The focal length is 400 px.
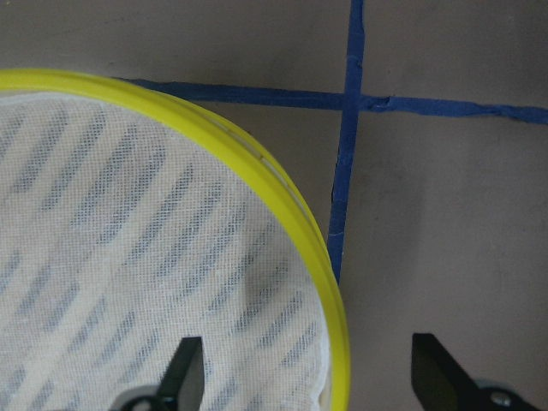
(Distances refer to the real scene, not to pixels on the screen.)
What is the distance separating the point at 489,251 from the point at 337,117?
0.134m

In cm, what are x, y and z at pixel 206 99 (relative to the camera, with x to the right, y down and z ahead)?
(-4.2, -6.4, 24.1)

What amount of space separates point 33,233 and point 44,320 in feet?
0.134

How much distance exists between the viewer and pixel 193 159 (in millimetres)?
164

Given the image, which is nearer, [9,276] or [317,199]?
[9,276]

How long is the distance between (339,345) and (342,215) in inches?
4.60

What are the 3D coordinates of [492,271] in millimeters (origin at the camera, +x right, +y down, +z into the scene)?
(145, 44, 265)

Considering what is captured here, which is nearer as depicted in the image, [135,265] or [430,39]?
[135,265]

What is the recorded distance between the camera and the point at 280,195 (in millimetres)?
135

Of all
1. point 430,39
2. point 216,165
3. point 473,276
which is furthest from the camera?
point 473,276

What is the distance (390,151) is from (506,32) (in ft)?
0.315

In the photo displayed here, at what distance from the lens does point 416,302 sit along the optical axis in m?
0.269

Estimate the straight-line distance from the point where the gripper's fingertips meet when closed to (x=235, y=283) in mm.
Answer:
41

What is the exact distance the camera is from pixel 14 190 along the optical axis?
0.548 ft

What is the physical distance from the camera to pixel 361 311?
270 millimetres

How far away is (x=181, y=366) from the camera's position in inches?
4.94

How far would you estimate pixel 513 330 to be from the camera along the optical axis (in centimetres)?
27.4

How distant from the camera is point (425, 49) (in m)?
0.236

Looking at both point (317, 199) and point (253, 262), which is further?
point (317, 199)

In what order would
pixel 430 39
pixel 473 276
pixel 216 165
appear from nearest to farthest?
pixel 216 165, pixel 430 39, pixel 473 276

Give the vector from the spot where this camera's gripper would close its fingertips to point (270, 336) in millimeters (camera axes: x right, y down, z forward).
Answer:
(-14, 1, 19)

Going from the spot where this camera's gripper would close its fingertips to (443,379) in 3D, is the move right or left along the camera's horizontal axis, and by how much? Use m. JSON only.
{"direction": "right", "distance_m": 0.039}

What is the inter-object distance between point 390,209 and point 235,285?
0.412 ft

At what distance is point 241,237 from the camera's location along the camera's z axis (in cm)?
17.1

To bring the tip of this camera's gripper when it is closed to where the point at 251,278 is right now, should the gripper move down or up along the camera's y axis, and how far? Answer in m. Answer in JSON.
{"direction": "up", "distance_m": 0.025}

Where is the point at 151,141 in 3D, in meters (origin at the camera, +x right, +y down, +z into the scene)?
(-0.051, -0.026, 0.162)

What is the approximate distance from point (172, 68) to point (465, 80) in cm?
17.6
